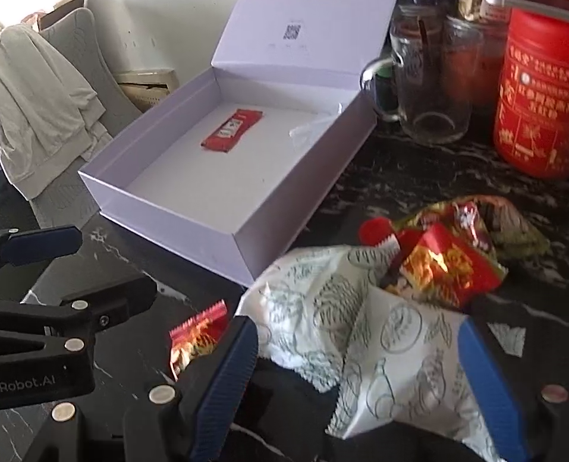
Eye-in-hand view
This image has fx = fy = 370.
> Using depth, how far is point (450, 83) from point (402, 4)?
1. 117 mm
2. 72 mm
3. 309 mm
4. 190 mm
1
> Give the depth of point (88, 101) relative to the camera.
1. 834 mm
2. 130 mm
3. 242 mm
4. 449 mm
1
> Which is more close to camera, point (426, 395) or point (406, 52)?
1. point (426, 395)
2. point (406, 52)
1
> What depth would a depth sensor at the camera report for point (199, 93)?
1. 226 mm
2. 430 mm
2
> Need to know the nearer one: point (225, 134) or point (402, 4).
1. point (402, 4)
2. point (225, 134)
1
